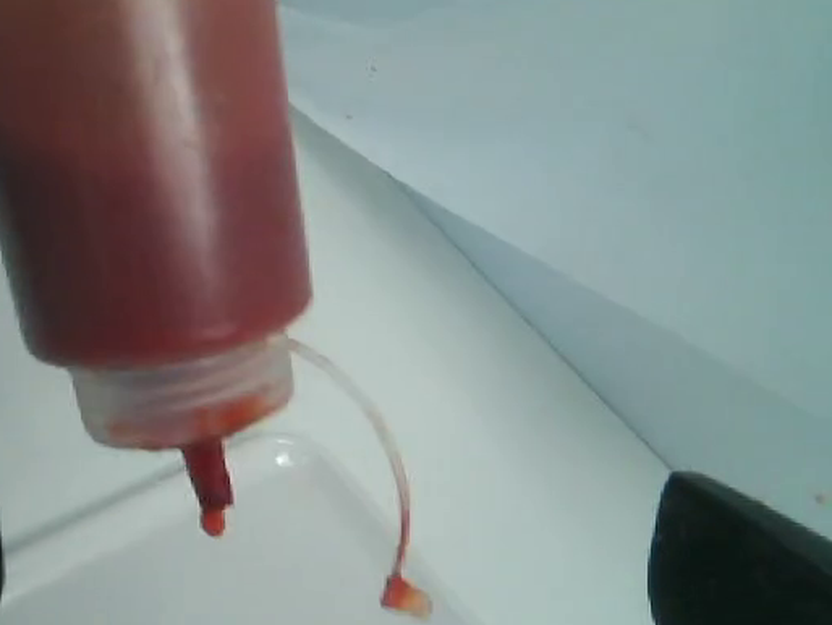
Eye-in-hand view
Are my fingertips within 500 mm of the tethered tip cap at x=407, y=599? Answer yes or no. -> Yes
